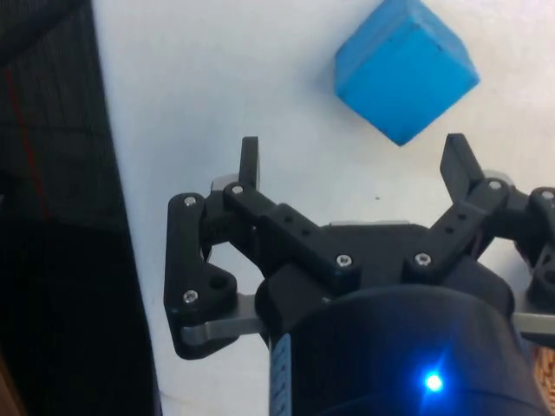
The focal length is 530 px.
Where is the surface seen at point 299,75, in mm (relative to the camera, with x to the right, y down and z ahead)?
(12, -84, 312)

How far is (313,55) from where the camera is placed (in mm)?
303

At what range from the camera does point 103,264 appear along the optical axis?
1.526 m

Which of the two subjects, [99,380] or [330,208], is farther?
[99,380]

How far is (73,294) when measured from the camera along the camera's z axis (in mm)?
1583

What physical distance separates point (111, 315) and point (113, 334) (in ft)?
0.222

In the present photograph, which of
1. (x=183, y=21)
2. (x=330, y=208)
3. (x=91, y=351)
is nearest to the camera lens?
(x=183, y=21)

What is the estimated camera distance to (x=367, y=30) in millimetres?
274

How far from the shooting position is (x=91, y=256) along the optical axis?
1516 mm

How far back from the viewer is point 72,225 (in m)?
1.470

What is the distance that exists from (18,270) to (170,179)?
55.14 inches

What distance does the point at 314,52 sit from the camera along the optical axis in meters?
0.303

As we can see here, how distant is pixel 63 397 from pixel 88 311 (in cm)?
38.1

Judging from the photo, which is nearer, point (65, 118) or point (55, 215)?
point (65, 118)

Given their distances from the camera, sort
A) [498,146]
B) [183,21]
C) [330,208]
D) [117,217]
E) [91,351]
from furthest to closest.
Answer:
1. [91,351]
2. [117,217]
3. [330,208]
4. [498,146]
5. [183,21]

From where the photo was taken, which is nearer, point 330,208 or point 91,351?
point 330,208

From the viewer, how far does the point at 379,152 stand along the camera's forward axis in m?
0.339

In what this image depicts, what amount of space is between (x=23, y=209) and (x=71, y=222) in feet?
0.434

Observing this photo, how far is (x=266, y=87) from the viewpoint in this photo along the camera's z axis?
1.047ft

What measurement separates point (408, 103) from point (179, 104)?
146 millimetres

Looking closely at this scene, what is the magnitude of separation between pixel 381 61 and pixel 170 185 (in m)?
0.186

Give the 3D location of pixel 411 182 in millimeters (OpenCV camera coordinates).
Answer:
(88, -23, 350)

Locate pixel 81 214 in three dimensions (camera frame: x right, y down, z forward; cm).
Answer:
(-53.9, -0.8, 144.7)
